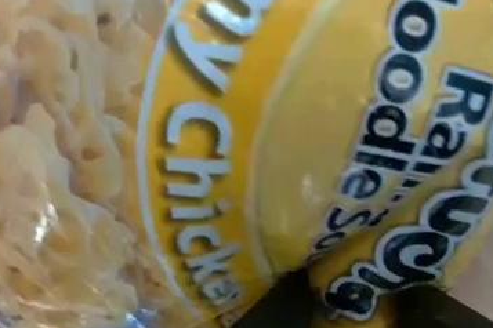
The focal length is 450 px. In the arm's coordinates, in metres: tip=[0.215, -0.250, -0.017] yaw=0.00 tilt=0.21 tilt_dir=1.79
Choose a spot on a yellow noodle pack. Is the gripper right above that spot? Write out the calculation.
Yellow noodle pack: at (228, 126)
Going straight down, the gripper lands at: (357, 292)
Offset right in the image ≈ -0.020 m
Offset up in the image ≈ 0.037 m
Image right, in the arm's axes = (cos(yaw), sin(yaw)) = (cos(0.00), sin(0.00)) = (1.000, 0.000)
Image up, in the arm's axes = (-sin(yaw), cos(yaw)) = (0.000, 1.000)
Move = offset right · image right + offset up · image up = -0.020 · (1.000, 0.000) + 0.037 · (0.000, 1.000) = (-0.020, 0.037) m
New position = tip + move = (0.215, -0.250) + (-0.020, 0.037) = (0.195, -0.213) m
Distance to move = √((-0.020)² + 0.037²) = 0.042 m
Lined up (within 0.02 m)? 0.042 ≥ 0.02, so no
